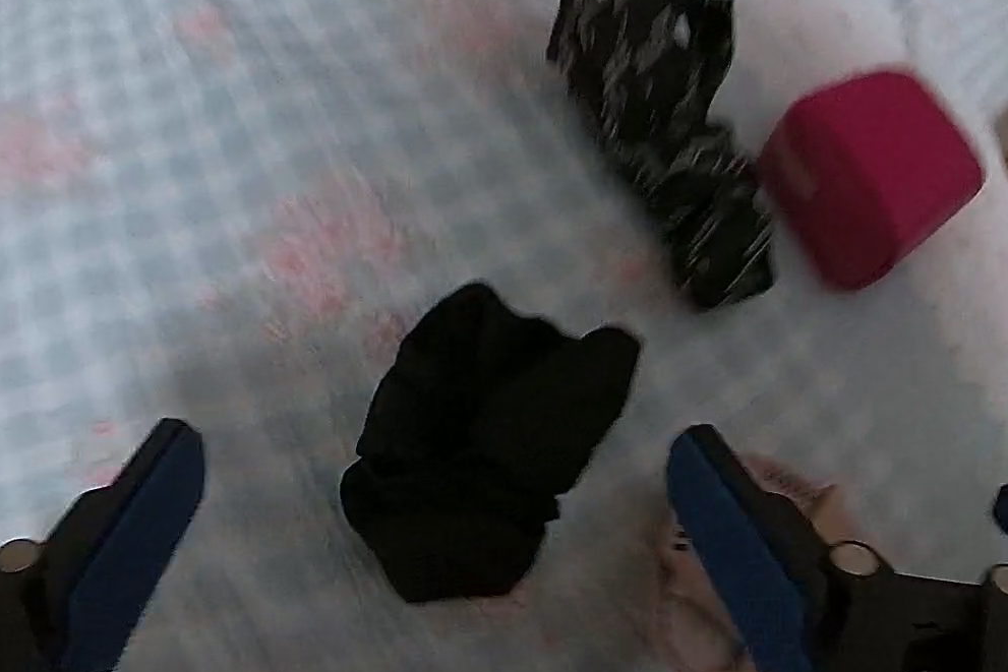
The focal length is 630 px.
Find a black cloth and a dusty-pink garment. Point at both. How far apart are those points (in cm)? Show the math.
Black cloth: pixel (464, 479), depth ≈ 14.4 cm
Dusty-pink garment: pixel (695, 634), depth ≈ 13.8 cm
Difference in the image plane ≈ 7.8 cm
Depth difference = 14.4 − 13.8 = 0.6 cm
Straight-line distance = √(difference in the image plane² + depth difference²) = √(7.8² + 0.6²) = 7.8 cm
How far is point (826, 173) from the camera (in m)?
0.193
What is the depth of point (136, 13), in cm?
22.6
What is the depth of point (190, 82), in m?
0.213
